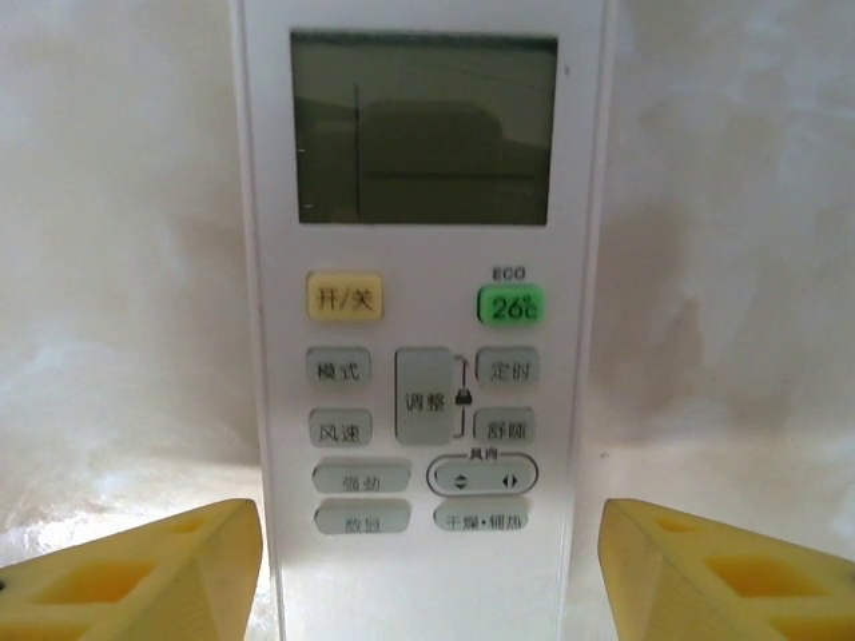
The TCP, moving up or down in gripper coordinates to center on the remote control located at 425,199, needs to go 5.5 centimeters up.
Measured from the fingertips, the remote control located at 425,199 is 5.6 centimeters away.
